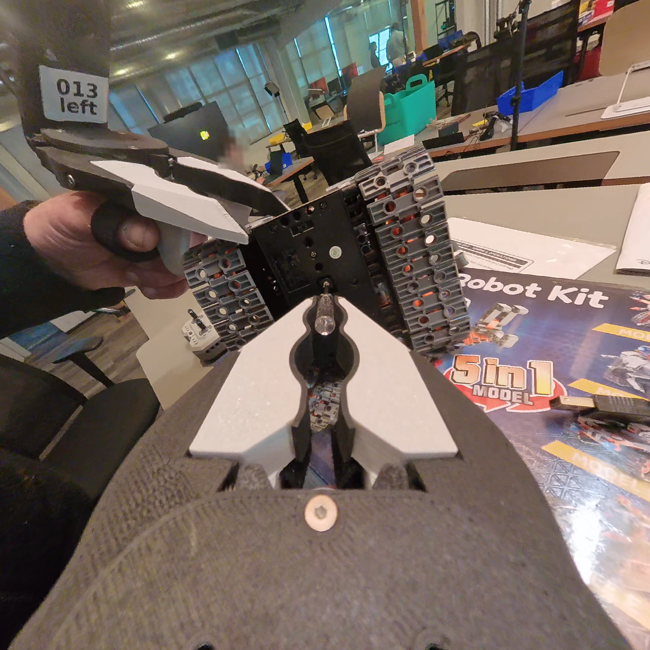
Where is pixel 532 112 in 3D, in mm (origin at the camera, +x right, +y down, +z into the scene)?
(1176, -1209, 1549)

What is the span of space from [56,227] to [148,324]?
0.849 meters

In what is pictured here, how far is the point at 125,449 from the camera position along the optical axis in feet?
3.250

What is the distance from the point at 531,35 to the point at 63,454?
4.400m

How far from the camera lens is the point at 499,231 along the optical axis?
0.373 meters

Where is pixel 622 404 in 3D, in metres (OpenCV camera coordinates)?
(0.134, 0.036, 0.123)

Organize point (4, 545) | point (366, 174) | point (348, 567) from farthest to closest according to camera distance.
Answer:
point (4, 545) → point (366, 174) → point (348, 567)

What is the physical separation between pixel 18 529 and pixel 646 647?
32.4 cm

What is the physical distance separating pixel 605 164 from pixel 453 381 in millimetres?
476

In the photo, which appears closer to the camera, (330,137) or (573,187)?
(573,187)

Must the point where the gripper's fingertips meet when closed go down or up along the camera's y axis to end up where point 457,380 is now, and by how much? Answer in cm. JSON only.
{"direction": "down", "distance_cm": 5.1}

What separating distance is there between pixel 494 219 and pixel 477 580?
0.462 metres

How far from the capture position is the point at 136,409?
1122 millimetres

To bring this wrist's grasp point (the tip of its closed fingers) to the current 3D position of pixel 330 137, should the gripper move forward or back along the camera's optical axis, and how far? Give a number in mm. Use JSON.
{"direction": "forward", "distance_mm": 1430}

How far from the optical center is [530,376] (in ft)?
0.533

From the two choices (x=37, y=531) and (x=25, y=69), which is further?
(x=37, y=531)

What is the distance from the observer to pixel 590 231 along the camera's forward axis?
311 millimetres

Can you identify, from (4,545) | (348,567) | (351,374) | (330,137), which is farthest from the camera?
(330,137)

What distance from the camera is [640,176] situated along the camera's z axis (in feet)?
1.144

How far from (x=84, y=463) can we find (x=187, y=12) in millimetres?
6634

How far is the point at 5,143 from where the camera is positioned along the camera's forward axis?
4.246 meters

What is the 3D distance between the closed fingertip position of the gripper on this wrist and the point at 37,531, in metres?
0.263

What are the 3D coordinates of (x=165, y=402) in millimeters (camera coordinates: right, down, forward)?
(-217, 105, 371)

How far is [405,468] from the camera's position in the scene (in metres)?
0.061

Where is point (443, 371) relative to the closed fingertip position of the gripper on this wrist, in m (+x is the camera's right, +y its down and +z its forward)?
(0.080, 0.047, 0.033)

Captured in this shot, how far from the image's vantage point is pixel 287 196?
16.051 feet

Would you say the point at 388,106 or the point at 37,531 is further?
the point at 388,106
